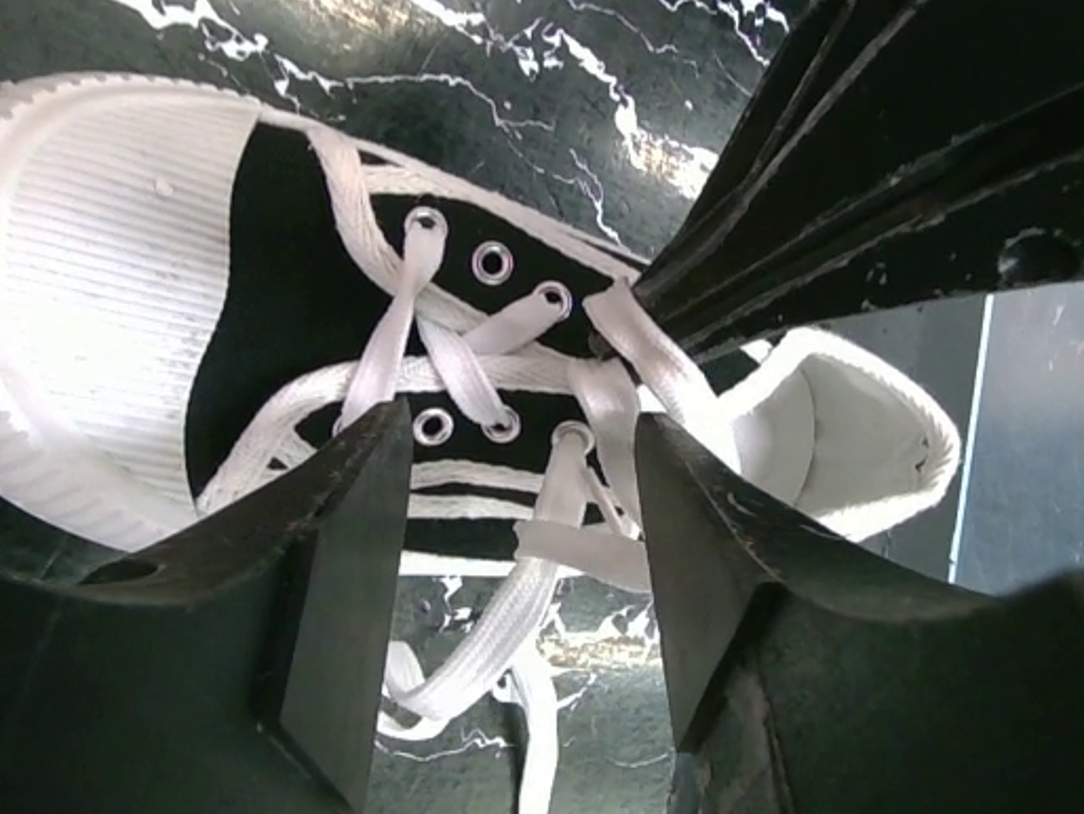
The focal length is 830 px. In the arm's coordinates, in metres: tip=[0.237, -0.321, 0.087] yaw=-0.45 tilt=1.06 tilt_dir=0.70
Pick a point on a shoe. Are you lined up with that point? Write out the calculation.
Shoe: pixel (148, 283)
Where the gripper would land if lowered straight down: (472, 422)
Error right in the picture ≈ -0.059 m
Error up in the picture ≈ 0.025 m
Picture right, in the arm's axes = (cos(yaw), sin(yaw)) = (cos(-0.45), sin(-0.45)) = (0.900, -0.435)
Picture up, in the arm's axes = (-sin(yaw), cos(yaw)) = (0.435, 0.900)
Move = error right · picture right + error up · picture up = -0.059 · (0.900, -0.435) + 0.025 · (0.435, 0.900) = (-0.042, 0.048) m
New position = tip + move = (0.237, -0.321) + (-0.042, 0.048) = (0.195, -0.273) m
Distance to move = √((-0.042)² + 0.048²) = 0.064 m
Lined up (within 0.02 m)? 0.064 ≥ 0.02, so no
